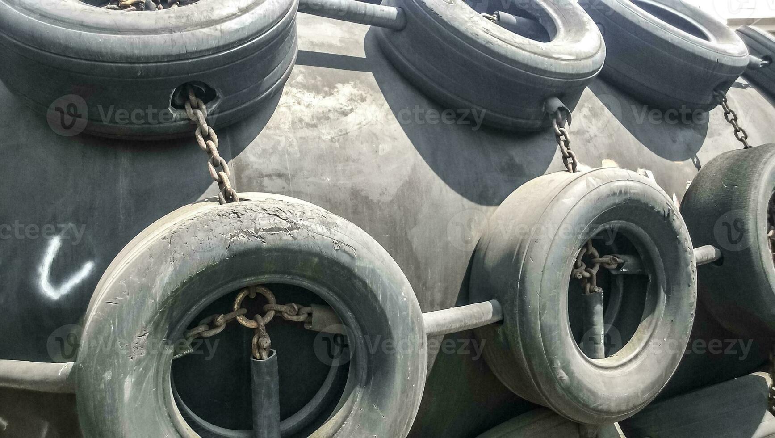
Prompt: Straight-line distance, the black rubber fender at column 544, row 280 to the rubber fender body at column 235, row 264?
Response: Around 111.7 centimeters.

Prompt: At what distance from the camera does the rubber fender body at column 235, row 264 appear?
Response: About 281.4 centimeters from the camera.

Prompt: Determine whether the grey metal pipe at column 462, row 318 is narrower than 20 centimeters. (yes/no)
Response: yes

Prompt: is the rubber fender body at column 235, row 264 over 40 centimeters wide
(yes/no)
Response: yes

